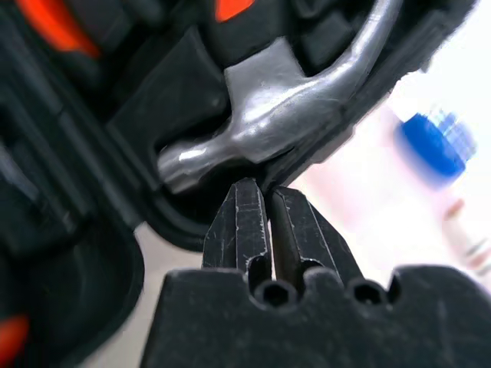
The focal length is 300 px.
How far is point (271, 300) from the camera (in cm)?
6.3
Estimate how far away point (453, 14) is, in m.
0.100
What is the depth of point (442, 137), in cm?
38.8
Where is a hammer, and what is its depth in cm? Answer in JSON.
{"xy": [261, 122], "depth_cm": 10.5}
